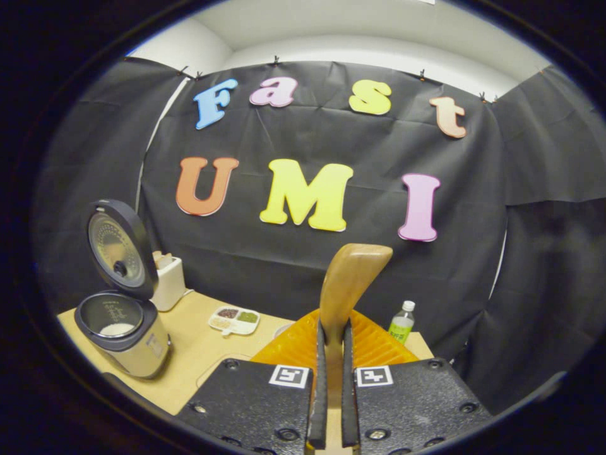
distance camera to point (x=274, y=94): 78.0 centimeters.
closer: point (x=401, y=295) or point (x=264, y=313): Point (x=401, y=295).
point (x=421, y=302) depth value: 69.9 centimeters.
